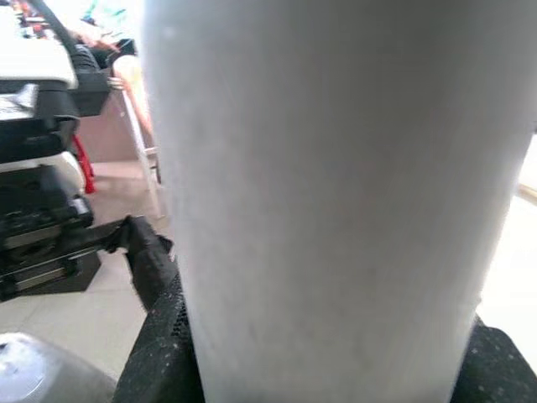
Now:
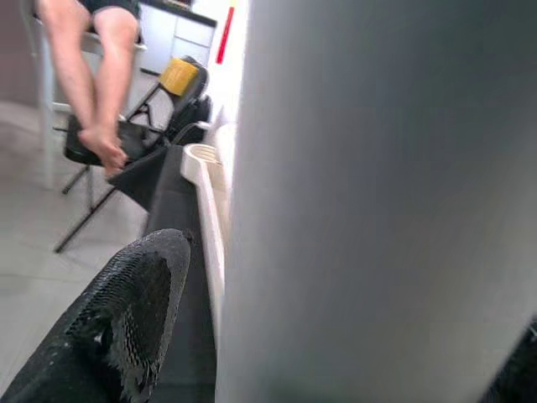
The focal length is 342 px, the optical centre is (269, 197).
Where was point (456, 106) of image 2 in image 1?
out of view
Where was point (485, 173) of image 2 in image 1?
out of view
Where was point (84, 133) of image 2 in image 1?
hidden
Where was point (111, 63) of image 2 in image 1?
hidden
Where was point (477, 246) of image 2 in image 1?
out of view
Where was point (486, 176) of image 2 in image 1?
out of view
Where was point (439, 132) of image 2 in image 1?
out of view
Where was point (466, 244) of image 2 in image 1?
out of view
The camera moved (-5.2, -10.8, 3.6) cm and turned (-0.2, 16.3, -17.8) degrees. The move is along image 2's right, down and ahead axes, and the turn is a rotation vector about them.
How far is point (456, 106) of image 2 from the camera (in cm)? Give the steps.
In image 1: out of view, so can't triangulate
Depth by eye ≈ 5.0 cm
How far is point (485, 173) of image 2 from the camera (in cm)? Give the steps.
In image 1: out of view, so can't triangulate
Depth by eye ≈ 5.1 cm
